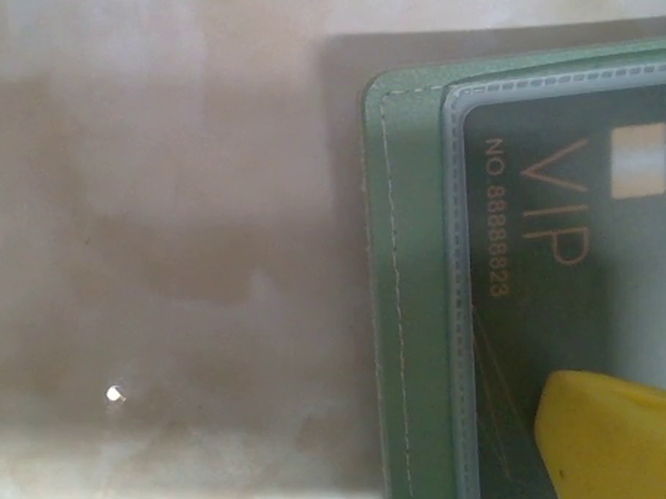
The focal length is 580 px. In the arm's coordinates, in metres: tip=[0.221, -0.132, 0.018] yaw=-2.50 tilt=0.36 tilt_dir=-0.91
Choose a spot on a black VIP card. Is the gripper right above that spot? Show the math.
Black VIP card: at (600, 186)
Where the gripper would land: (253, 372)
Gap right in the image ~ 0.052 m
Gap up in the image ~ 0.035 m
Image right, in the arm's axes = (cos(yaw), sin(yaw)) = (cos(-2.50), sin(-2.50)) = (-0.801, -0.598)
Image up, in the arm's axes = (-sin(yaw), cos(yaw)) = (0.598, -0.801)
Move = gap right * image right + gap up * image up = 0.052 * (-0.801, -0.598) + 0.035 * (0.598, -0.801) = (-0.021, -0.059) m
Goal = tip + move = (0.221, -0.132) + (-0.021, -0.059) = (0.200, -0.191) m
Distance to move = sqrt((-0.021)**2 + (-0.059)**2) = 0.063 m
Lined up (within 0.02 m)? 0.063 >= 0.02, so no
